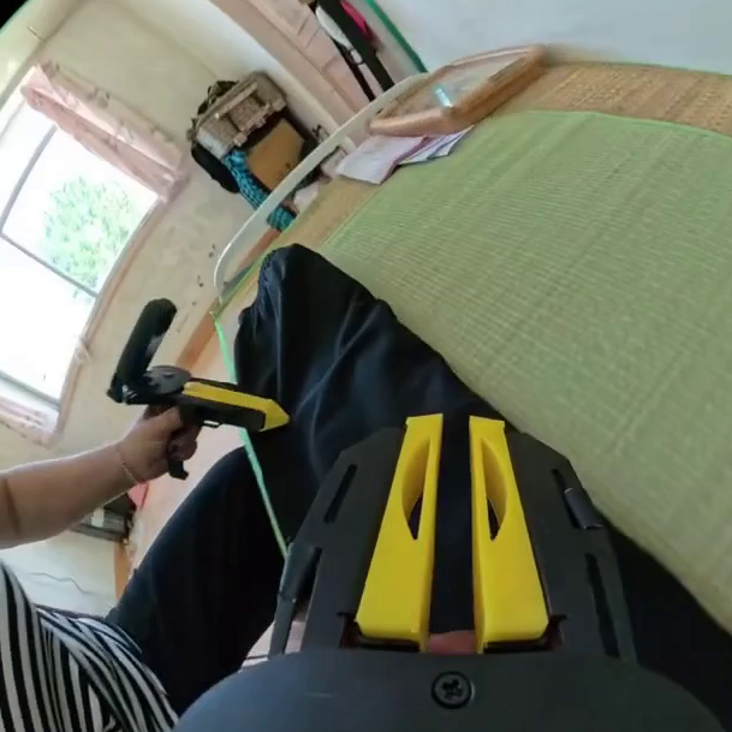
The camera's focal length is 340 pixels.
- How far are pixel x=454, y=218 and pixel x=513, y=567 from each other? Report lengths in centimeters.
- The distance separating pixel x=454, y=218 and pixel x=513, y=567 is roughly 42.4 centimeters.
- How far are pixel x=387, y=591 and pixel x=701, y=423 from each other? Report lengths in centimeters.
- The distance separating pixel x=387, y=591 and pixel x=701, y=423 is roughly 21.3 centimeters.
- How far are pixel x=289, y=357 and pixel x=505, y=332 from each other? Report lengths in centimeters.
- The distance separating pixel x=289, y=357 and pixel x=505, y=332 is roughly 24.3 centimeters.
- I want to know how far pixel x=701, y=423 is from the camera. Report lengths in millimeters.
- Relative to the camera, pixel x=701, y=423 sits at a depth of 133 millimeters.
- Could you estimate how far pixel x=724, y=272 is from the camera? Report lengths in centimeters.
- From where the picture was taken, pixel x=724, y=272 is about 15.5 centimeters away.
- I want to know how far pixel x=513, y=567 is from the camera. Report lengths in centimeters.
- Measured from the camera, pixel x=513, y=567 is 5.7 centimeters away.
